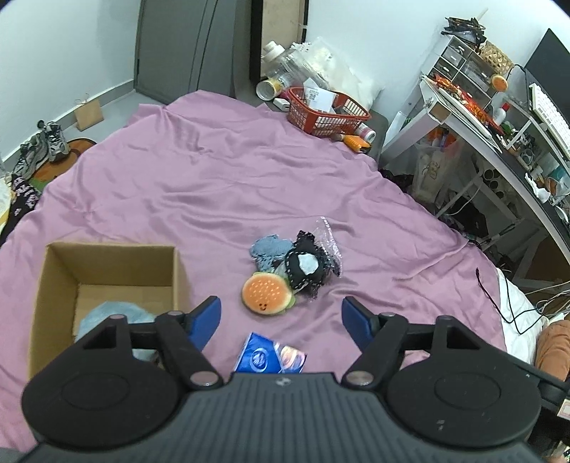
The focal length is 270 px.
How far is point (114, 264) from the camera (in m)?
0.243
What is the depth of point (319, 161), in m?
0.513
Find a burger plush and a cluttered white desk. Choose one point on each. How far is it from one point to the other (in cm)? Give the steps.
Burger plush: pixel (265, 294), depth ≈ 30.4 cm
Cluttered white desk: pixel (481, 117), depth ≈ 58.8 cm
Offset across the image ≈ 77.3 cm
Depth offset = 58.8 - 30.4 = 28.4 cm
Total distance = √(offset across the image² + depth offset²) = √(77.3² + 28.4²) = 82.4 cm
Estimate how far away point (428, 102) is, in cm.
44.6
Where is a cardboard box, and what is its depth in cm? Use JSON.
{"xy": [107, 263], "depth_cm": 24.0}
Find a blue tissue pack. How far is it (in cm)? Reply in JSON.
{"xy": [271, 358], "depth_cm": 26.5}
